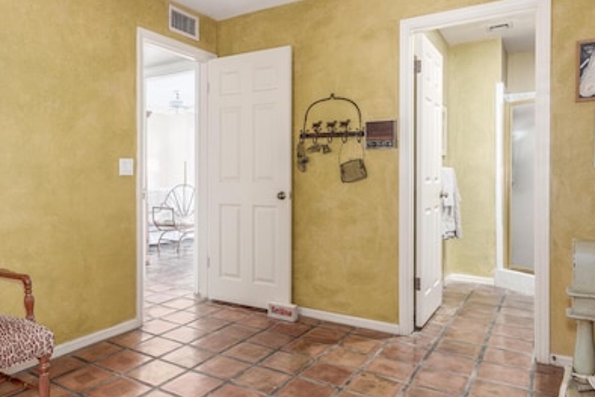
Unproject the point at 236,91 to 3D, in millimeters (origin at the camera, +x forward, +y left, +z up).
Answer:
(3937, 549, 946)

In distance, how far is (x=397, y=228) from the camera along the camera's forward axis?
11.2ft

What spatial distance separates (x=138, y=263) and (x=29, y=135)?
4.08ft

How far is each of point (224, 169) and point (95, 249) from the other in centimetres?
139

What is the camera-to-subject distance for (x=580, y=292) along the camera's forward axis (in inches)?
62.9

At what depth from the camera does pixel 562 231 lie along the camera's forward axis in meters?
2.94

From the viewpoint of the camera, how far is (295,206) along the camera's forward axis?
382 cm

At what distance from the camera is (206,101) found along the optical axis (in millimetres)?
4068

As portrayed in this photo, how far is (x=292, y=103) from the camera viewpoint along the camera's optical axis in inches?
148

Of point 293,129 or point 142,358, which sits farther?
point 293,129

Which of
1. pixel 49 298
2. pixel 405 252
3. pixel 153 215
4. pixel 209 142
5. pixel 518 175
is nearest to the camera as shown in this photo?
pixel 49 298

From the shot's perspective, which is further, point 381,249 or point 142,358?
point 381,249

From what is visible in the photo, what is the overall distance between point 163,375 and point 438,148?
113 inches

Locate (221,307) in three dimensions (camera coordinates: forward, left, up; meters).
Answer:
(3.95, 0.68, -0.94)

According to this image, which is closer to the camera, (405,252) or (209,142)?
(405,252)

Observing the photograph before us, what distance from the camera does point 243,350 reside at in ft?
9.83

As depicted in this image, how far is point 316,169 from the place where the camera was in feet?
12.2

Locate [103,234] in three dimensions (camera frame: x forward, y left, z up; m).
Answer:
(3.04, 1.36, -0.25)

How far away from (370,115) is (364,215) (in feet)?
2.46

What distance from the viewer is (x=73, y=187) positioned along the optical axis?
9.23 ft

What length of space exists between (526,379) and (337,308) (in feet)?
4.35

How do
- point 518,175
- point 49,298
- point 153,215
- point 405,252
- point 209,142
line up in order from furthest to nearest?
point 153,215
point 518,175
point 209,142
point 405,252
point 49,298

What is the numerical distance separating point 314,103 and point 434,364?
205 centimetres
